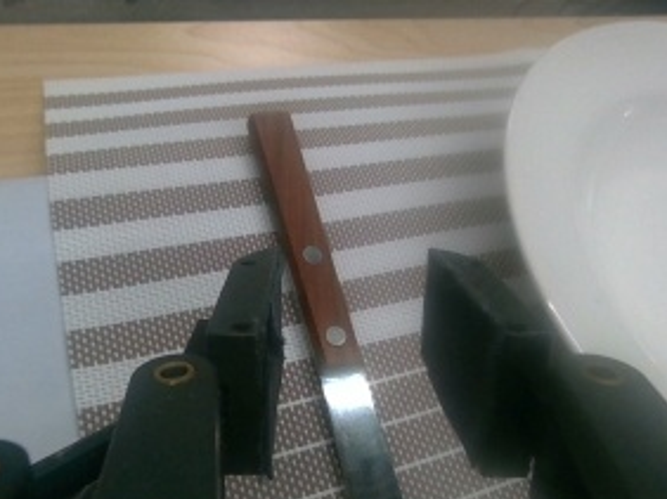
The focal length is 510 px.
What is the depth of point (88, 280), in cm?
15.3
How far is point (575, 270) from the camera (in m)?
0.152
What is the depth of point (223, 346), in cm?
7.9
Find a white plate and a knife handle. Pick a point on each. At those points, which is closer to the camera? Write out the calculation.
White plate: pixel (656, 150), depth ≈ 20.8 cm
Knife handle: pixel (270, 124), depth ≈ 18.5 cm
Depths: 18.5 < 20.8
Closer to the camera: knife handle
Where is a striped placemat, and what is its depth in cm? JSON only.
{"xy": [162, 214], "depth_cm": 16.8}
